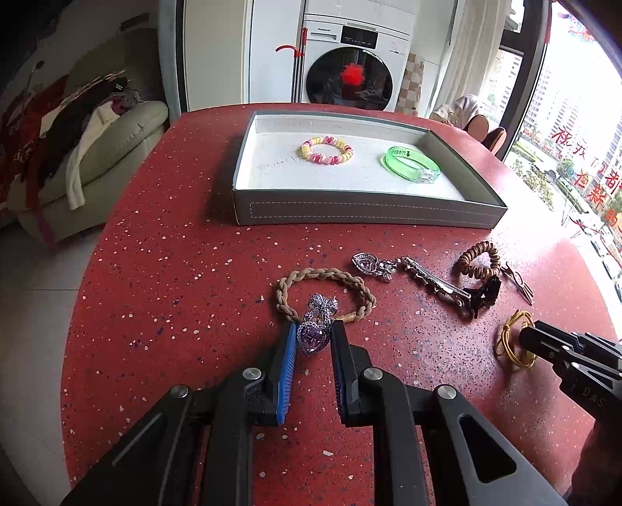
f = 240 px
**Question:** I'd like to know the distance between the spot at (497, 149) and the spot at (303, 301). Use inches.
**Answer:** 49.9 in

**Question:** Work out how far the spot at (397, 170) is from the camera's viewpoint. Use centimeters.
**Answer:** 26.5 cm

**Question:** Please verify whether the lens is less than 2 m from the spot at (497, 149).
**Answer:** Yes

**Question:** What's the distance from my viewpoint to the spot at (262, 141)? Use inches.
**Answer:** 11.5 in

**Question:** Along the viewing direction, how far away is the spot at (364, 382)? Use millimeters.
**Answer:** 76 mm

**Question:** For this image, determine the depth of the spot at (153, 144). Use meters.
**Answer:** 0.712 m

